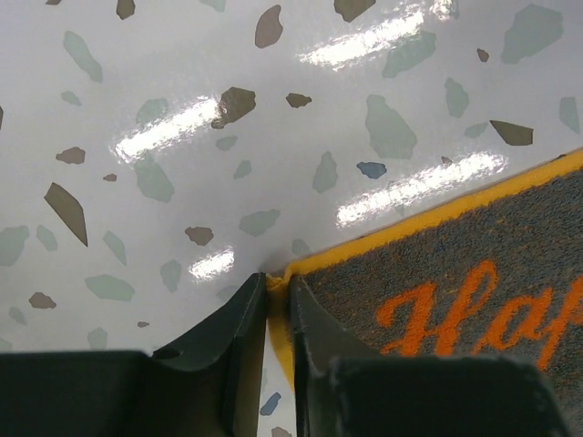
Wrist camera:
the surface at 95,365 depth from viewpoint: 33 millimetres
depth order the surface at 14,366 vs the surface at 222,210 - farther: the surface at 222,210
the surface at 14,366 → the surface at 222,210 length: 110 millimetres
